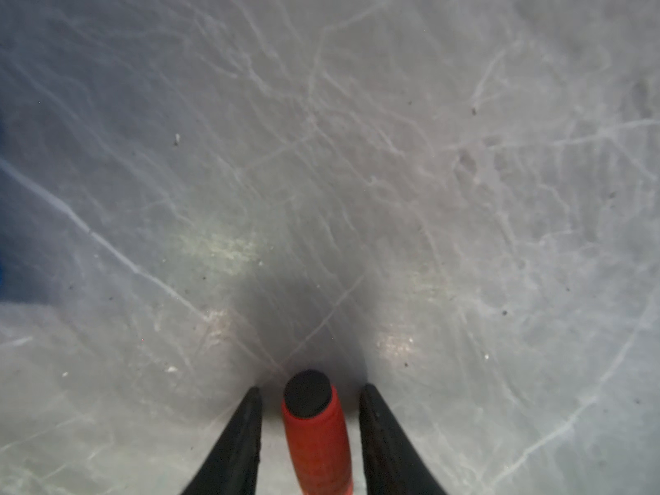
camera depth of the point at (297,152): 7.9 cm
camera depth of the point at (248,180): 8.0 cm
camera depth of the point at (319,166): 8.1 cm
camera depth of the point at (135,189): 7.8 cm
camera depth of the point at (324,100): 7.7 cm
